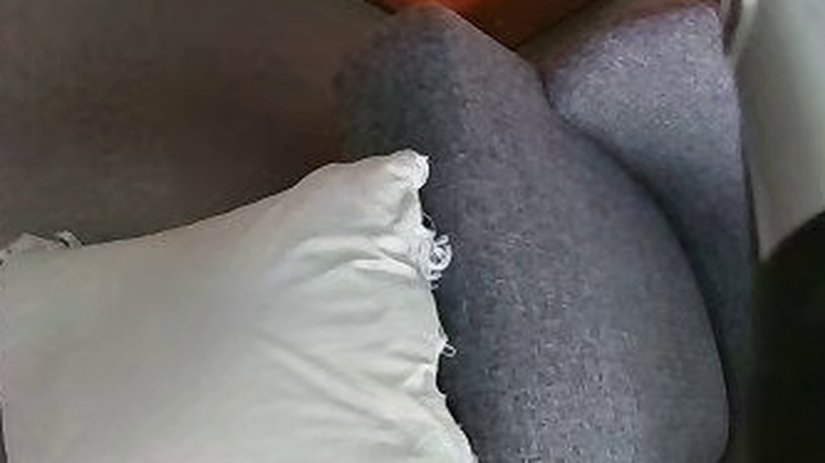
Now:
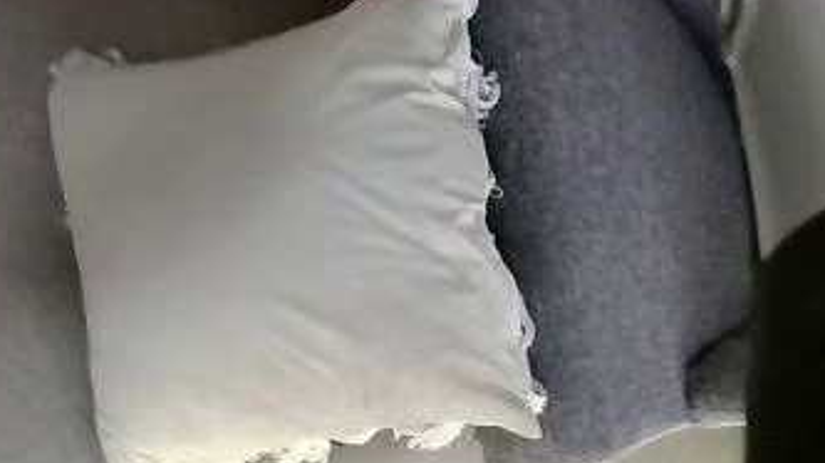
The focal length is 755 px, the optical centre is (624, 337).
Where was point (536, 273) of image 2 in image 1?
[490, 432]
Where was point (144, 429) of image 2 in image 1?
out of view
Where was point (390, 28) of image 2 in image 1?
[340, 200]
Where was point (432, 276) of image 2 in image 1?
[377, 442]
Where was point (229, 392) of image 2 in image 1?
out of view
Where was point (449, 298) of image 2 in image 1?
out of view
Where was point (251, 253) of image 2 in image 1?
[187, 430]
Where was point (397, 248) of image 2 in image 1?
[340, 416]
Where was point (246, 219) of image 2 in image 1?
[184, 394]
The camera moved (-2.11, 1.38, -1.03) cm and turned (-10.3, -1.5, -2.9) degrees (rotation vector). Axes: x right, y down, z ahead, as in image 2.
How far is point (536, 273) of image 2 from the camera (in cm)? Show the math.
Same point in image 1: (490, 432)
Lens distortion: small
Corrected for the turn = (490, 432) rotated by (10.3, 1.5, 2.9) degrees = (510, 289)
Shift in x = 510 - 536 = -26 px
Pixels from centre = 510 - 624 = -114 px
Depth = (focal length · move right - pixels from centre · move ahead) / shift = (755 · (-2.11) - (-114) · (-1.03)) / (-26) = (-1593.05 - 117.42) / (-26) = -1710.47 / (-26) = 65.8 cm
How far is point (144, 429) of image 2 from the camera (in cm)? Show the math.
Same point in image 1: out of view, so can't triangulate
Depth by eye ≈ 61.1 cm
